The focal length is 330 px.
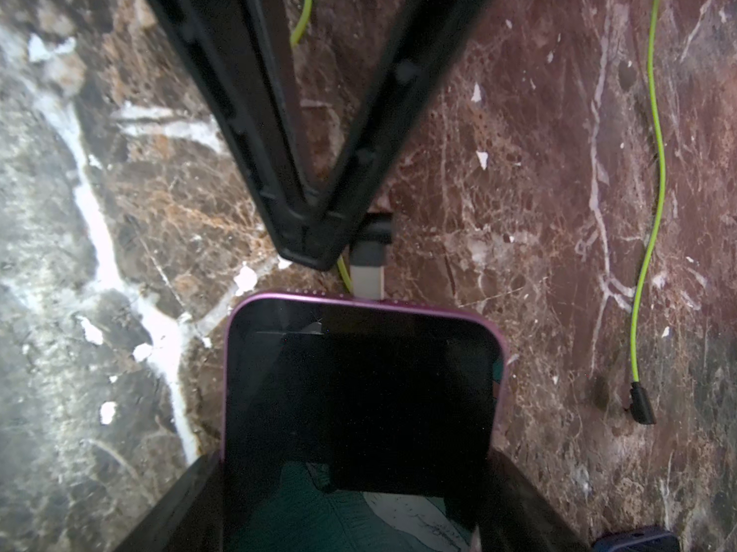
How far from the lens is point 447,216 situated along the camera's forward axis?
0.15m

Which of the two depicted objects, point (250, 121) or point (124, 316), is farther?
point (124, 316)

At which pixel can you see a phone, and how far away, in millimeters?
(363,387), 85 millimeters

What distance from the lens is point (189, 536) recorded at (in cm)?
6.0

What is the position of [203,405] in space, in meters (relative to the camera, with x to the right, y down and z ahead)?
(-0.057, 0.042, 0.110)

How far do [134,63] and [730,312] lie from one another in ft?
1.21

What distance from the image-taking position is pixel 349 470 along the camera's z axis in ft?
0.29

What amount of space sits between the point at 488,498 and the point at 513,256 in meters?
0.11

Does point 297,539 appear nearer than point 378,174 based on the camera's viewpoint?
No

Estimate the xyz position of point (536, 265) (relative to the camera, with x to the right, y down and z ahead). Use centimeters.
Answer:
(8.4, -0.5, 17.5)

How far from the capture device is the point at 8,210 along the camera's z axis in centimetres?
9.0

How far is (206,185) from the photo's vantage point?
0.367 ft

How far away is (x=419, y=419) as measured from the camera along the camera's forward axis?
8.7cm

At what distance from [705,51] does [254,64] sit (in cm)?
31.8

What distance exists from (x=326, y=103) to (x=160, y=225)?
7.5cm

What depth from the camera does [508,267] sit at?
0.549ft

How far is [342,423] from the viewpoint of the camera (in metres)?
0.09
